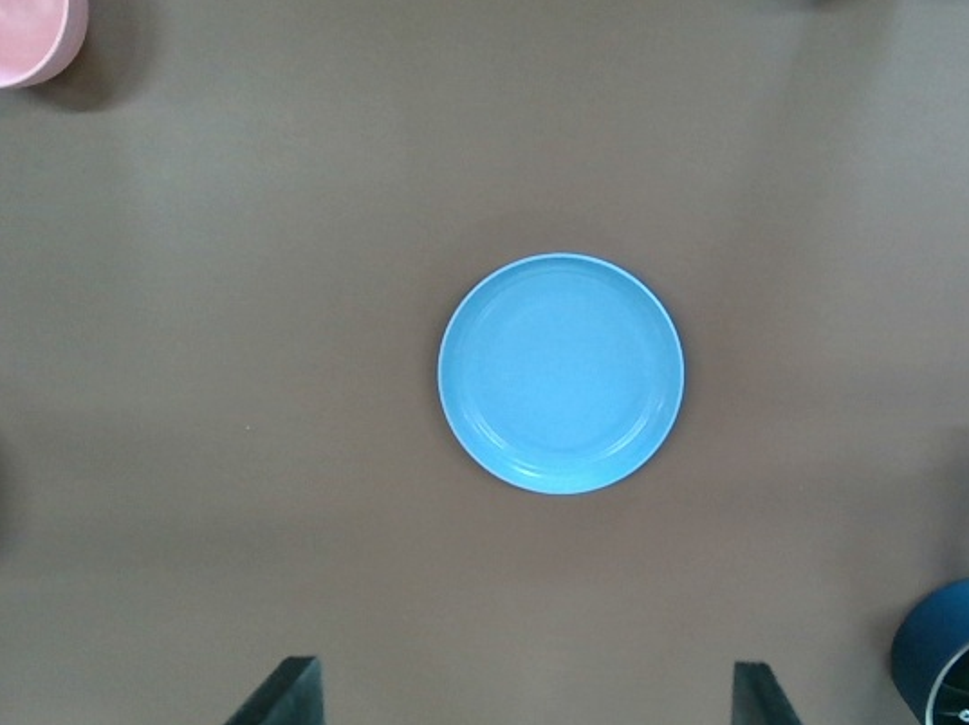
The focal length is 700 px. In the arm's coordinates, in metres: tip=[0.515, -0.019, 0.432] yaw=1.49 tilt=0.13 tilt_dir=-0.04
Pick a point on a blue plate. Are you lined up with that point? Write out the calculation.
Blue plate: pixel (562, 357)
Spot straight below the gripper: (558, 370)
Error right in the image: about 0.003 m
Error up in the image: about 0.010 m
Image right, in the arm's axes = (cos(yaw), sin(yaw)) = (cos(1.49), sin(1.49)) = (0.081, 0.997)
Image up, in the arm's axes = (-sin(yaw), cos(yaw)) = (-0.997, 0.081)
Move = error right * image right + error up * image up = 0.003 * (0.081, 0.997) + 0.010 * (-0.997, 0.081) = (-0.010, 0.004) m
New position = tip + move = (0.515, -0.019) + (-0.010, 0.004) = (0.505, -0.015) m
Length of the move = sqrt((-0.010)^2 + 0.004^2) = 0.011 m
Lined up (within 0.02 m)? 0.011 < 0.02, so yes
